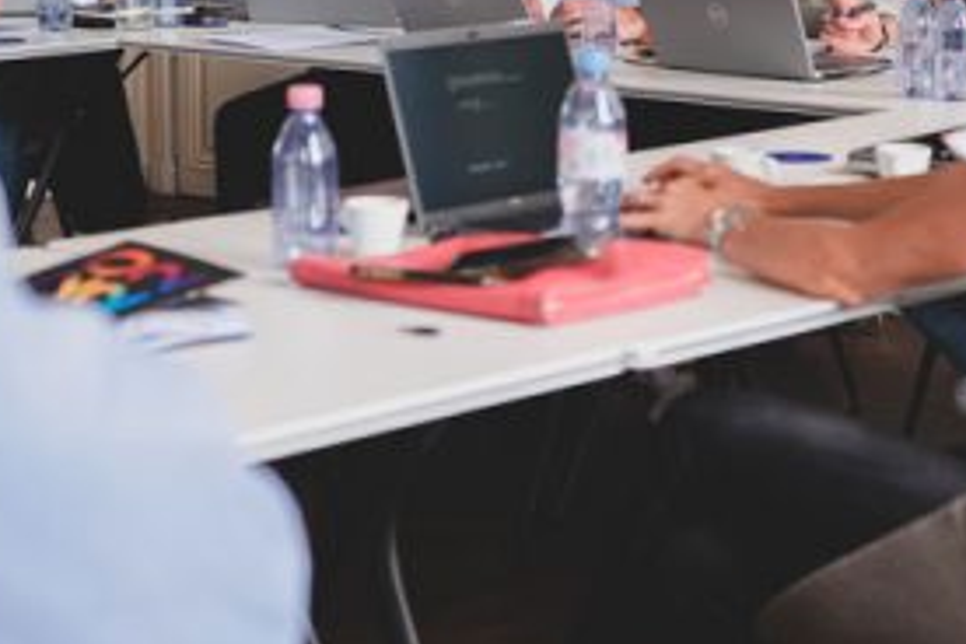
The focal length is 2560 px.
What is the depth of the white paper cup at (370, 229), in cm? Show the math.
Edge pixels: (341, 225), (408, 225)
Physical span ≈ 7.6 cm
Span in pixels = 408 - 341 = 67 px
Distance from the camera = focal length · physical span / span in pixels = 2560 · 7.6 / 67 = 290.4 cm
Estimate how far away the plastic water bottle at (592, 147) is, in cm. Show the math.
Edge pixels: (592, 39), (592, 256)
Physical span ≈ 25.5 cm
Span in pixels = 256 - 39 = 217 px
Distance from the camera = focal length · physical span / span in pixels = 2560 · 25.5 / 217 = 300.8 cm
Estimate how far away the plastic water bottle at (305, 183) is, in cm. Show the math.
Edge pixels: (299, 81), (299, 257)
Physical span ≈ 20.4 cm
Span in pixels = 257 - 81 = 176 px
Distance from the camera = focal length · physical span / span in pixels = 2560 · 20.4 / 176 = 296.7 cm
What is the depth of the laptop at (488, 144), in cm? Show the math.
Edge pixels: (478, 35), (476, 232)
Physical span ≈ 23.8 cm
Span in pixels = √((478 - 476)² + (232 - 35)²) = 197 px
Distance from the camera = focal length · physical span / span in pixels = 2560 · 23.8 / 197 = 309.3 cm
